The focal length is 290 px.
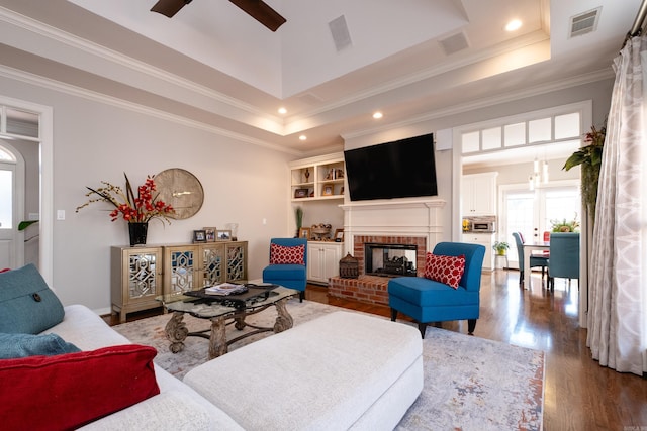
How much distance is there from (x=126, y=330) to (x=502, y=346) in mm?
3611

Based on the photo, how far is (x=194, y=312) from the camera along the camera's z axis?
219cm

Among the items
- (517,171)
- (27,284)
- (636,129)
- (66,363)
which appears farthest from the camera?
(517,171)

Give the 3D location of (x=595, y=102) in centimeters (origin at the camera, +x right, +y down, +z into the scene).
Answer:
(288, -120, 307)

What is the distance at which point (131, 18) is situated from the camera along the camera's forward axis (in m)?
2.69

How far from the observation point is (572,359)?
2.36m

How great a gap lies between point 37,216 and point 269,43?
165 inches

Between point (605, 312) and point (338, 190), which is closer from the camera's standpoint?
point (605, 312)

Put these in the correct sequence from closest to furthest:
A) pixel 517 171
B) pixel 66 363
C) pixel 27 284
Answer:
1. pixel 66 363
2. pixel 27 284
3. pixel 517 171

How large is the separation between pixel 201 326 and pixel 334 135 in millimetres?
3601

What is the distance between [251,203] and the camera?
523cm

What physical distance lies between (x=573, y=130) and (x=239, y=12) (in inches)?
190

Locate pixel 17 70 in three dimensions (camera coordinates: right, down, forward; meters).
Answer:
(-3.10, -1.48, 2.95)

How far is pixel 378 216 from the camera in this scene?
469 cm

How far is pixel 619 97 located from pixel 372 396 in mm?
2953

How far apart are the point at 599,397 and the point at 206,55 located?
4533 millimetres

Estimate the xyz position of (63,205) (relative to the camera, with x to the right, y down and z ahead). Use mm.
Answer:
(-2904, -113, 3240)

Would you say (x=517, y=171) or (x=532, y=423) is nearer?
(x=532, y=423)

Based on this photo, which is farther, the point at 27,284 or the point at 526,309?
the point at 526,309

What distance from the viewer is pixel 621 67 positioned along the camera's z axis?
2332 millimetres

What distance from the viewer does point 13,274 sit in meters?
1.79

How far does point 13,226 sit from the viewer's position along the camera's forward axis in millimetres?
4219

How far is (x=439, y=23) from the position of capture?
9.31 feet
